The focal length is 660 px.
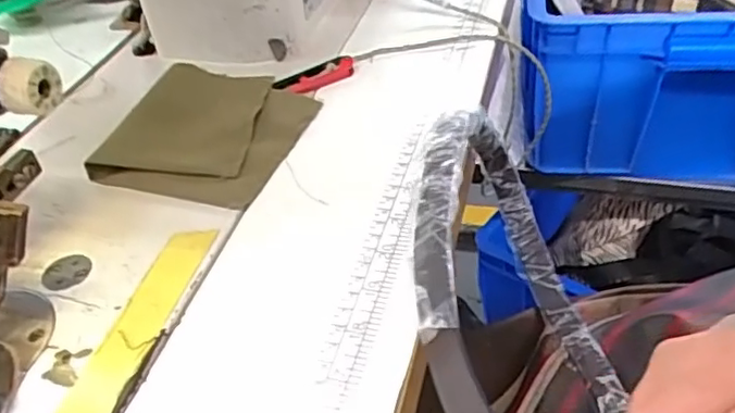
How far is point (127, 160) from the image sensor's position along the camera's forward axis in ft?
1.283

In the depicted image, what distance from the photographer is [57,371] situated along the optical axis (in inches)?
11.56

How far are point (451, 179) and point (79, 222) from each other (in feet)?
0.711

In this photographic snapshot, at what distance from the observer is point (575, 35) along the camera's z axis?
632mm

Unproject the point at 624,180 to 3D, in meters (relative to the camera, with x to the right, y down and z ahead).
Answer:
(0.288, -0.029, 0.745)

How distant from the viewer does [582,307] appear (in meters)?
0.420

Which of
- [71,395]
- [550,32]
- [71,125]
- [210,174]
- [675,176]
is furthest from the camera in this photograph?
[675,176]

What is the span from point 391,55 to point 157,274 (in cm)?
23.7

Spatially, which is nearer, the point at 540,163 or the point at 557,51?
the point at 557,51

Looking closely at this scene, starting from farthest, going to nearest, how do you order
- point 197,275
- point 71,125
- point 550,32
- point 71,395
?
1. point 550,32
2. point 71,125
3. point 197,275
4. point 71,395

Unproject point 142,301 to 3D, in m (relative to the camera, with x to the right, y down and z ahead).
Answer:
(-0.108, 0.046, 0.321)

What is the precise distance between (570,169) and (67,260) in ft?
1.822

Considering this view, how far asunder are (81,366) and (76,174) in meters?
0.146

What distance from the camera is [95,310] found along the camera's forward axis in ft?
1.047

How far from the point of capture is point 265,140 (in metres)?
0.406

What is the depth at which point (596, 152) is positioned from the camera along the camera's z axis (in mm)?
722

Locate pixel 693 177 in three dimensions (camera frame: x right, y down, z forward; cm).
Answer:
(35.6, -3.1, 72.6)

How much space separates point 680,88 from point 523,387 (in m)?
0.405

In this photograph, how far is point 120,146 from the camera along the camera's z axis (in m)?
0.396

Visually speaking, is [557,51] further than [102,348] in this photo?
Yes

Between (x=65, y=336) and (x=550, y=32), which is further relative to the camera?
(x=550, y=32)

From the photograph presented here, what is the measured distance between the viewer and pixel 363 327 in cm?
29.8

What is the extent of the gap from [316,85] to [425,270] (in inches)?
9.42
